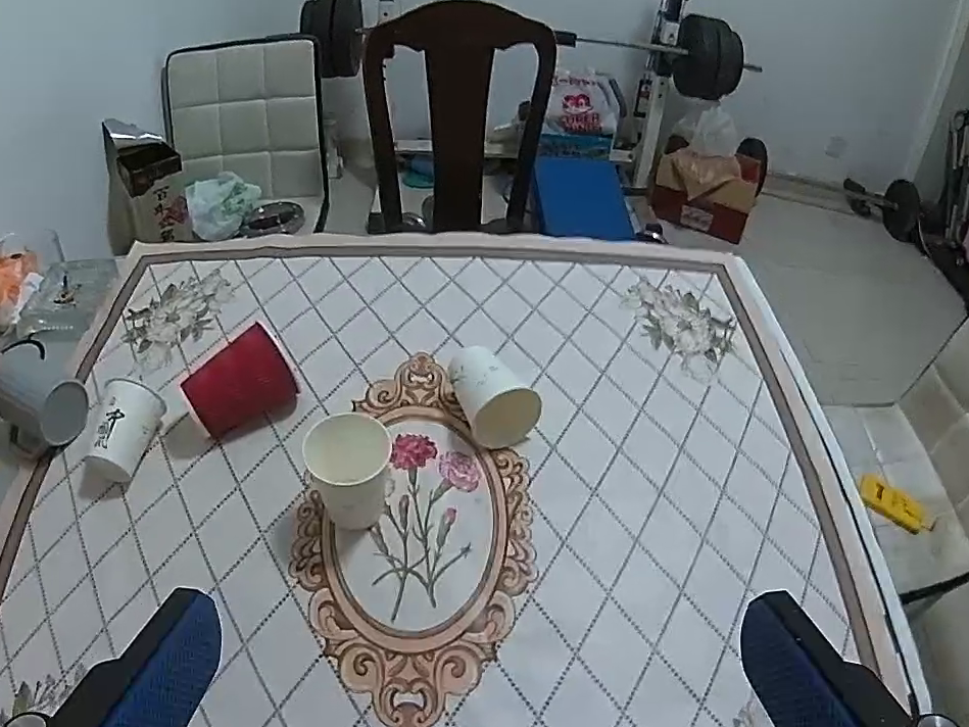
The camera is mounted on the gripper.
- I'm curious how wide the cream cup at (x=349, y=470) is. A rough figure will do.
- 0.07 m
- What is the distance between the white printed cup at (x=125, y=439) and the patterned tablecloth at (x=638, y=539), measured point to point? A rough figure will do.
- 0.51 m
- Say how far the cream cup at (x=349, y=470) is from the red cup at (x=237, y=390). A rough figure will do.
- 0.17 m
